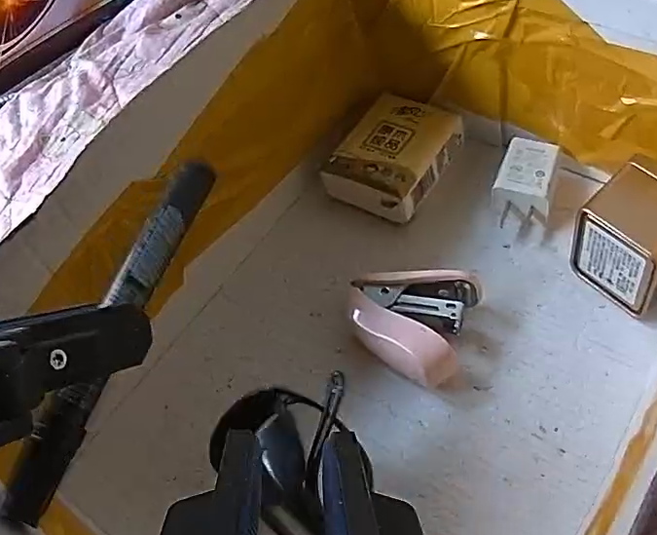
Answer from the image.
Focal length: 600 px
the stapler at (x=409, y=320) distance from the charger at (x=525, y=177): 0.104 m
the surface at (x=306, y=35) / the surface at (x=622, y=41) distance: 0.162 m
Euclidean the surface at (x=530, y=167)–the surface at (x=585, y=137): 0.035 m
